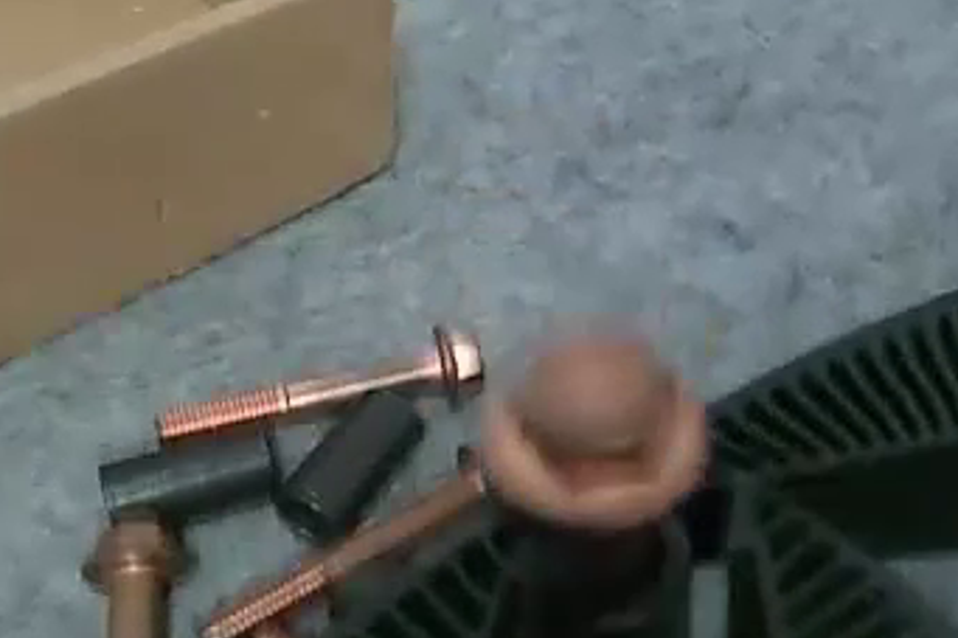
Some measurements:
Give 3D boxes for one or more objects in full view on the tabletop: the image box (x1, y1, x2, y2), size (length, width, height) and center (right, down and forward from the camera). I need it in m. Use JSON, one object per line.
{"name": "black plastic cylinder", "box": [98, 430, 278, 526], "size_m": [0.035, 0.014, 0.017], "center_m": [-0.060, 0.037, 0.286]}
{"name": "black plastic cylinder", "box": [275, 391, 427, 542], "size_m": [0.034, 0.016, 0.016], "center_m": [-0.027, 0.034, 0.288]}

